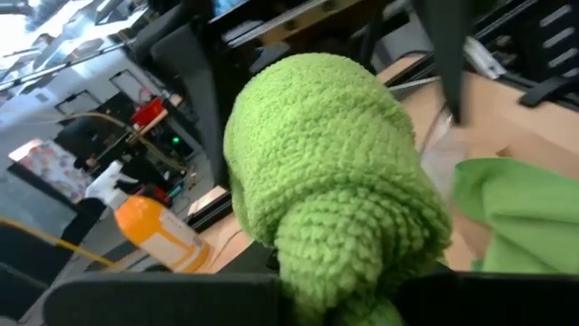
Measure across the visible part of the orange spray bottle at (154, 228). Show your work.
Physical size ~ 25.8 cm
Opposite edges: (98, 176), (197, 268)
Size in pixels = sqrt((197 - 98)**2 + (268 - 176)**2) = 135 px
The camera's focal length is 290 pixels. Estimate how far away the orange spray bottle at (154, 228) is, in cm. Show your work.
Depth = focal length * physical size / size in pixels = 290 * 25.8 / 135 = 55.4 cm
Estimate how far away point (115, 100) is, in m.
4.61
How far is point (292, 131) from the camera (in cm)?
7.5
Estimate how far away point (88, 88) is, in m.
4.53
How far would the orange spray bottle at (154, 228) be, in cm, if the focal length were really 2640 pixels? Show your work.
Depth = focal length * physical size / size in pixels = 2640 * 25.8 / 135 = 504.5 cm
